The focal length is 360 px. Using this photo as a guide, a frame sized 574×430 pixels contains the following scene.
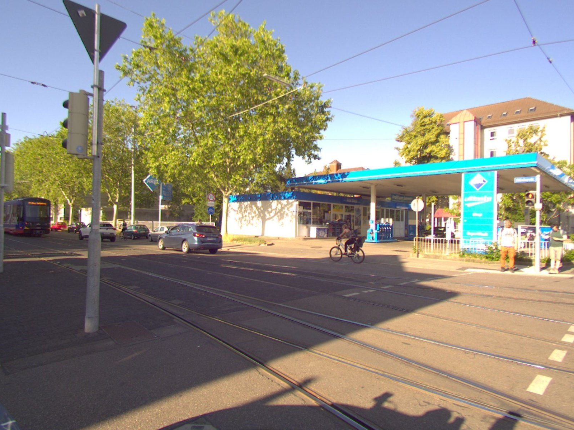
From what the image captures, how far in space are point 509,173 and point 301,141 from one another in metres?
12.8

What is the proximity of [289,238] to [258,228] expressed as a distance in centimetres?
452

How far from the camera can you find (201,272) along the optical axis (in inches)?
411

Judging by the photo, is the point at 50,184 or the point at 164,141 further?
the point at 50,184

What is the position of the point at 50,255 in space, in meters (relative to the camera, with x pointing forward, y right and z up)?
(14.66, -10.13, -1.70)

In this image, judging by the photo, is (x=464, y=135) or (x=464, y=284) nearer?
(x=464, y=284)

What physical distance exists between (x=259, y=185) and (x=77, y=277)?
5824cm

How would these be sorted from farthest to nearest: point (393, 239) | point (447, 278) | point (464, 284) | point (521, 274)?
1. point (393, 239)
2. point (521, 274)
3. point (447, 278)
4. point (464, 284)

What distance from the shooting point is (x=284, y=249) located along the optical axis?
22.4 meters

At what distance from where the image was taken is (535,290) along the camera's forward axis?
8.74m

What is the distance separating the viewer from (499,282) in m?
10.4

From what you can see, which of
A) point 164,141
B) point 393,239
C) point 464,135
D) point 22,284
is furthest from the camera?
point 464,135

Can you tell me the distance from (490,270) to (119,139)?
112ft

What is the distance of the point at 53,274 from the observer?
951 cm

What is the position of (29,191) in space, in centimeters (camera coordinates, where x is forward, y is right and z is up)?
(6993, -5261, 467)

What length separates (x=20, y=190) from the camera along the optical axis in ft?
231

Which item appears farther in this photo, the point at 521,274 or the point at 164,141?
the point at 164,141

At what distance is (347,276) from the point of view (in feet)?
34.3

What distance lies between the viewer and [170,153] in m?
26.7

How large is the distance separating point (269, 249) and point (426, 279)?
13.1m

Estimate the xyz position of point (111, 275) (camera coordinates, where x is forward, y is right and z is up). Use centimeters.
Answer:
(954, -484, -162)

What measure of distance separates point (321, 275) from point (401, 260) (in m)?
7.13

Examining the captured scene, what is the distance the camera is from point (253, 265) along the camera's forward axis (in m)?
12.5
